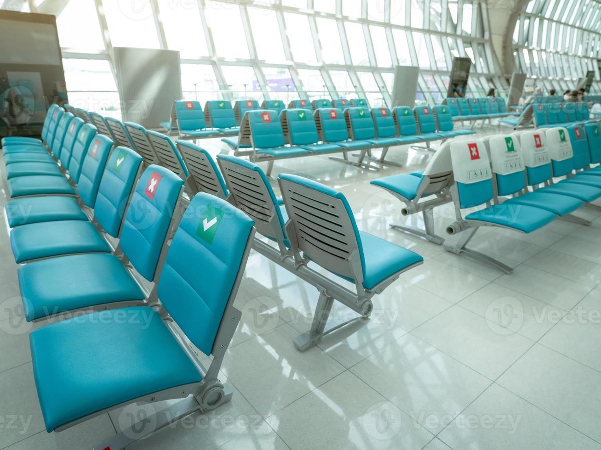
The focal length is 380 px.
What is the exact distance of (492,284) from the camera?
2511mm

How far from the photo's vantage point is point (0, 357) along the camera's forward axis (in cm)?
168

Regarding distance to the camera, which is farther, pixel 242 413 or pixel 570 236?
pixel 570 236

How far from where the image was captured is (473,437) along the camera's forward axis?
140cm

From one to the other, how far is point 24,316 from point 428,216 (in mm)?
2794

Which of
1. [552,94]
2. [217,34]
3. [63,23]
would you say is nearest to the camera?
[63,23]

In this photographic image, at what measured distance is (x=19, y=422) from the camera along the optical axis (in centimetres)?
137

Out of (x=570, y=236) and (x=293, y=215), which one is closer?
(x=293, y=215)

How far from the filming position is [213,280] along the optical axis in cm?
108

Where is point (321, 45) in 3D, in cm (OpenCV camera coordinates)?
(62, -527, 1115)

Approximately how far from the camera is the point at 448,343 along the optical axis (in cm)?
191

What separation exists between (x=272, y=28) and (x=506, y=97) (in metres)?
11.5

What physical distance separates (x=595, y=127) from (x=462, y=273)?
313cm

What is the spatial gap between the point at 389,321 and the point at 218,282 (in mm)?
1293

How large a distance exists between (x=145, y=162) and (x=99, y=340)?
266 cm

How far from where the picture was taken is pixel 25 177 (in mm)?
2929

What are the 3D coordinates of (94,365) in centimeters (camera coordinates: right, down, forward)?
(-58, 40, 107)

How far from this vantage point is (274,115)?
463 cm

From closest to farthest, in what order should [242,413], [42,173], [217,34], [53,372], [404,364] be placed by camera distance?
[53,372] < [242,413] < [404,364] < [42,173] < [217,34]

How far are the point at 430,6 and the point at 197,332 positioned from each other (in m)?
16.0

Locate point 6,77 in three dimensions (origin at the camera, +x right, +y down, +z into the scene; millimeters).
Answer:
(-4726, -2371, 6153)

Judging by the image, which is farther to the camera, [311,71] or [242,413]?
[311,71]

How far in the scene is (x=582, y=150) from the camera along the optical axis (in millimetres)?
4013
